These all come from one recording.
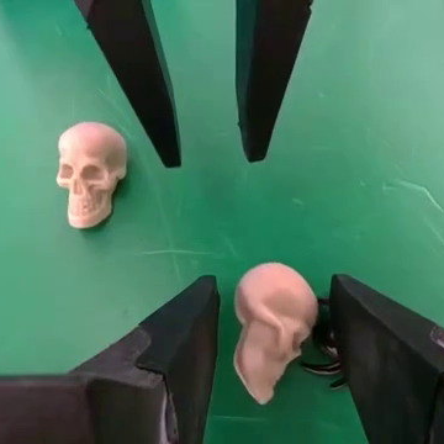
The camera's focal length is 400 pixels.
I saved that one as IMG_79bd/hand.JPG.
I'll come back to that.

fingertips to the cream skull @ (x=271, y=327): 1.0 cm
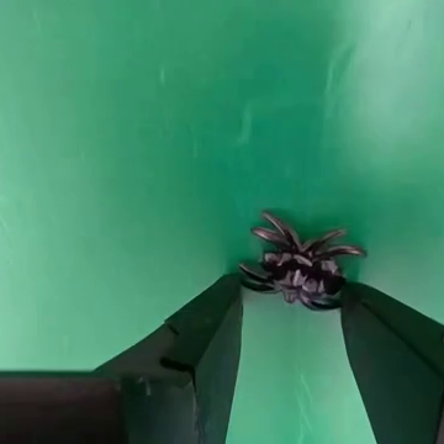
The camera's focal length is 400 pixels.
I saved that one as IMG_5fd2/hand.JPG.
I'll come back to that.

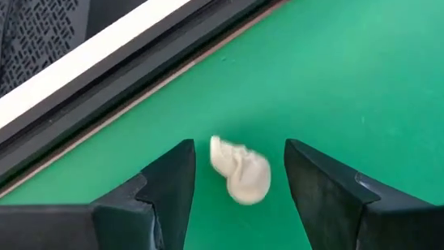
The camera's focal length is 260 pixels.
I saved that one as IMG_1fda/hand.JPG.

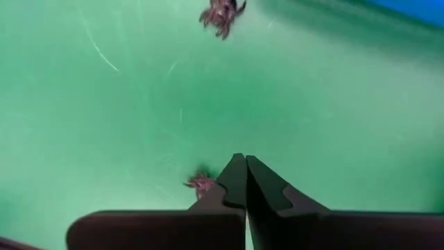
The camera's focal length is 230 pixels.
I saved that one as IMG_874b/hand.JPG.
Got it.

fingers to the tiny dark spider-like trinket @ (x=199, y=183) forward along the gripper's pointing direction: 6.5 cm
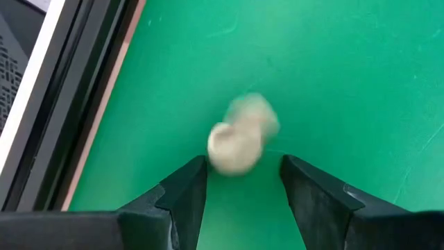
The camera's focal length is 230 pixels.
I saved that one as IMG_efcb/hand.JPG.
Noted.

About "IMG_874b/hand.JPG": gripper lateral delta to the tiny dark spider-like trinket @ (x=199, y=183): Left by 3.2 cm
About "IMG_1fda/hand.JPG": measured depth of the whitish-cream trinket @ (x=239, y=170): 11.8 cm
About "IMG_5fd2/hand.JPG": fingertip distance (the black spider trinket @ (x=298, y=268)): 1.2 cm
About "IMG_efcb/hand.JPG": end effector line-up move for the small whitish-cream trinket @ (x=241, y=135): Left by 0.2 cm / up by 1.7 cm
